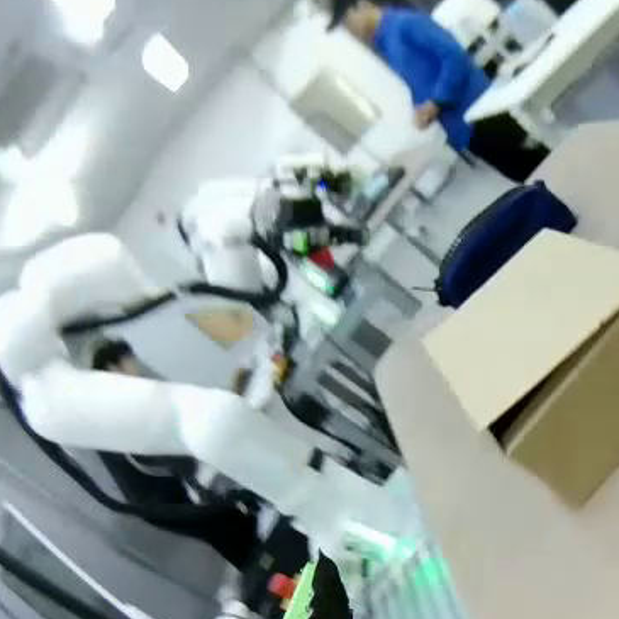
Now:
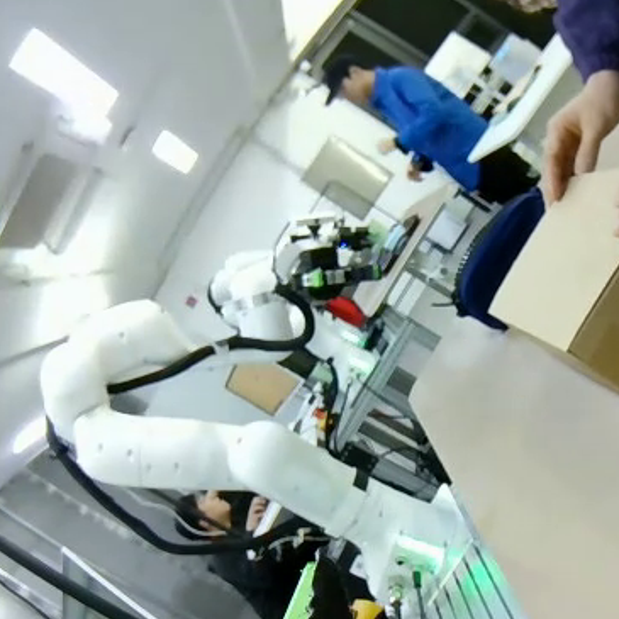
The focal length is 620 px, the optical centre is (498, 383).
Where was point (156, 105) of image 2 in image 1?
[154, 14]
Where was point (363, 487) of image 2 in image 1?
[318, 467]
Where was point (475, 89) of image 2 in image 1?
[480, 40]
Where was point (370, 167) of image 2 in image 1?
[361, 102]
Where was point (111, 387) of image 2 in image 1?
[64, 330]
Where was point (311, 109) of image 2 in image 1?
[310, 35]
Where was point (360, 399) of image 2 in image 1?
[321, 351]
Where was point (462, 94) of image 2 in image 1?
[466, 44]
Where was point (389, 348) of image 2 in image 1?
[356, 301]
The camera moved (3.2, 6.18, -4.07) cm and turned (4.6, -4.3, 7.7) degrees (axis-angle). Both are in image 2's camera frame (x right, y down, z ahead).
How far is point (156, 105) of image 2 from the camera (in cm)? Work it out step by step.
Match in image 1: (154, 14)
Lens distortion: too large to triangulate
Depth by eye: about 315.0 cm
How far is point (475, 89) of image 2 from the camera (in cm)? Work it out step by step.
Match in image 1: (480, 40)
Lens distortion: too large to triangulate
Depth by eye: about 480.1 cm
